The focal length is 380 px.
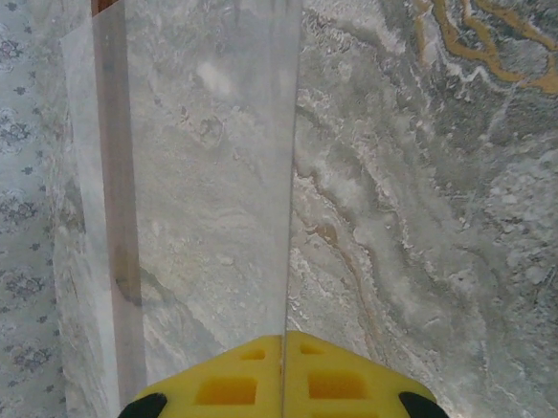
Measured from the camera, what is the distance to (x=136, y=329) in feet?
0.975

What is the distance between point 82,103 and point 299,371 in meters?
0.358

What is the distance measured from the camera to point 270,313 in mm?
166

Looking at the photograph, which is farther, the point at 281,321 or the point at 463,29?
the point at 281,321

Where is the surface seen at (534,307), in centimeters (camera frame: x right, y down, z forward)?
(6.2, 2.4, 9.0)

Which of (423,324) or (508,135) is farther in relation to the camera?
(423,324)

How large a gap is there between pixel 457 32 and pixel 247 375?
3.84 inches

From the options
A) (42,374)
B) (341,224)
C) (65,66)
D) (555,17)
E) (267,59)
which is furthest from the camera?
(42,374)

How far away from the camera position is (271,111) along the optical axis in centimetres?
15.4

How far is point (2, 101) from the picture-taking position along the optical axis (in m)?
0.525

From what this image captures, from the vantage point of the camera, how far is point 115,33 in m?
0.271

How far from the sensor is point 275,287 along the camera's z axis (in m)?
0.161

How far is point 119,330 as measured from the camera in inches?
13.00

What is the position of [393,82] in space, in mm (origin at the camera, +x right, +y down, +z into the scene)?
(34, -38, 112)

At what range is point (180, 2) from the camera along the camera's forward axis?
19.9 cm

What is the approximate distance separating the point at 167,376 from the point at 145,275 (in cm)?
7.3

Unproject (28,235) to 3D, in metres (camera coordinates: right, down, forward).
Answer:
(-0.376, 0.040, 0.554)

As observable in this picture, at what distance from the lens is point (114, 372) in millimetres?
354

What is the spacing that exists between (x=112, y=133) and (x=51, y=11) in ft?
0.719

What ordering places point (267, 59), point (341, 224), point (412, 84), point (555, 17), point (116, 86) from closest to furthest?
point (555, 17) < point (412, 84) < point (341, 224) < point (267, 59) < point (116, 86)

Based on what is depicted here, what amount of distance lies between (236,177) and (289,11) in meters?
0.073

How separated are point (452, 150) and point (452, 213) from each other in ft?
0.057
